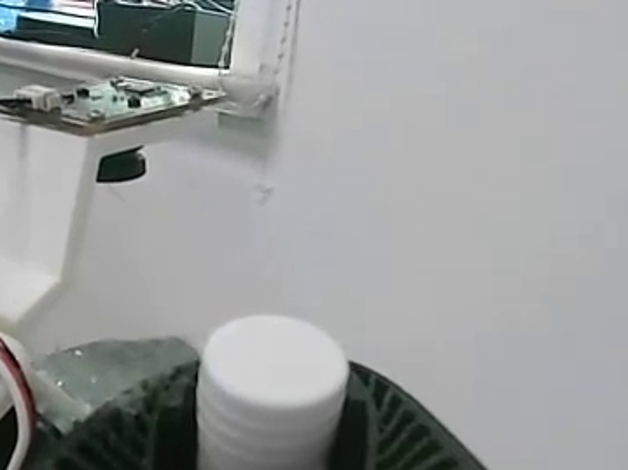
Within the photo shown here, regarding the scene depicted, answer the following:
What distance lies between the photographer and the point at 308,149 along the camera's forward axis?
67.4 centimetres

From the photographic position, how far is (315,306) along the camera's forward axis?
0.680 metres

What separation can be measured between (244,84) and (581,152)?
31.2 centimetres

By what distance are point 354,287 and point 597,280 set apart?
0.206m

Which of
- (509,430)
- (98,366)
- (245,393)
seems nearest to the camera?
(245,393)

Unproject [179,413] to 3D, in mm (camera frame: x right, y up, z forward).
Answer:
(-19, -26, 114)

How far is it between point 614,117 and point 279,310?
342 mm

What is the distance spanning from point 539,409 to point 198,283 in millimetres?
376

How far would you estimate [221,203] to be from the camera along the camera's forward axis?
2.494 ft

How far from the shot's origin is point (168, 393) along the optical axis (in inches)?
4.53

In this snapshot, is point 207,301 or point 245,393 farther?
point 207,301

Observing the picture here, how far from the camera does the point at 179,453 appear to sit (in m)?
0.114

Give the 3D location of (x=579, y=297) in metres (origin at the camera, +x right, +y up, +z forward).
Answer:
(0.172, -0.041, 0.513)

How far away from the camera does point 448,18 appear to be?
571mm

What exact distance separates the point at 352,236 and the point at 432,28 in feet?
0.579

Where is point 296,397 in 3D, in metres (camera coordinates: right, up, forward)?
(-0.002, -0.022, 0.108)

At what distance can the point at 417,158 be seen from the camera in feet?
1.958

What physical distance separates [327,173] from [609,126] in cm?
24.1

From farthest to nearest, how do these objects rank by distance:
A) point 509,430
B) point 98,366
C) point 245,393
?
point 98,366 → point 509,430 → point 245,393

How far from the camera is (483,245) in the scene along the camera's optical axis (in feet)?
1.837

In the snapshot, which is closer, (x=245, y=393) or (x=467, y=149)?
(x=245, y=393)

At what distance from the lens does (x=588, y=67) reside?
500 mm
